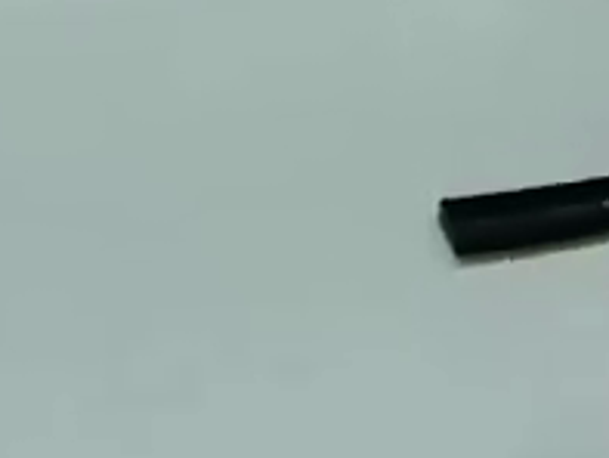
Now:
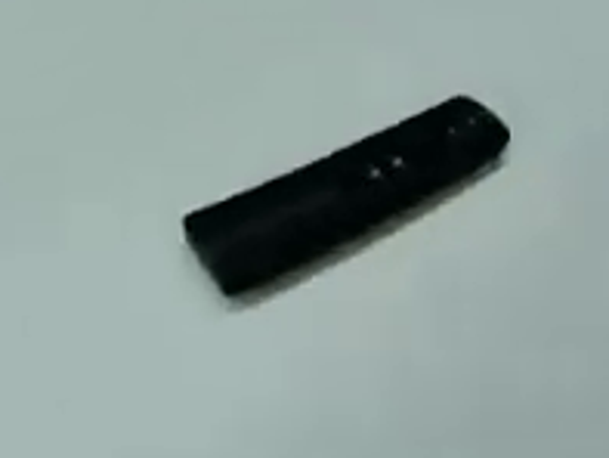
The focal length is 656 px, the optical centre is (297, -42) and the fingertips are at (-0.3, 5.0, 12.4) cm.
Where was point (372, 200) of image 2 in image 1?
[582, 220]
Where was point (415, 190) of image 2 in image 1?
out of view
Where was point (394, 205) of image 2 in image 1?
[596, 227]
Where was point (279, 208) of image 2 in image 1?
[511, 211]
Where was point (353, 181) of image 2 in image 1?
[571, 204]
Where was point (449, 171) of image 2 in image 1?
out of view
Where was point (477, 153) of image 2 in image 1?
out of view
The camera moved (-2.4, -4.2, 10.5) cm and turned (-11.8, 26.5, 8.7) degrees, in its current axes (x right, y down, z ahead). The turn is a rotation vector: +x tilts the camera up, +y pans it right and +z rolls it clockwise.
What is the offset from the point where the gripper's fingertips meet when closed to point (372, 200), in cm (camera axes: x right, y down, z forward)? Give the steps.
Match in image 1: (582, 220)
Lens distortion: too large to triangulate
Depth ≈ 24.9 cm
Right of the camera ≈ 3.0 cm
Down from the camera ≈ 9.7 cm
Offset = (right, down, depth) − fingertips = (3.0, 9.7, 24.9) − (-0.3, 5.0, 12.4) = (3.3, 4.7, 12.5) cm
Would the fingertips close on that exact spot? no
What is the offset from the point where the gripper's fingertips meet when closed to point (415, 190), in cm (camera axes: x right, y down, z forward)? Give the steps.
Match in image 1: out of view, so can't triangulate
Depth ≈ 25.8 cm
Right of the camera ≈ 4.9 cm
Down from the camera ≈ 9.6 cm
Offset = (right, down, depth) − fingertips = (4.9, 9.6, 25.8) − (-0.3, 5.0, 12.4) = (5.2, 4.6, 13.4) cm
Would the fingertips close on that exact spot? no
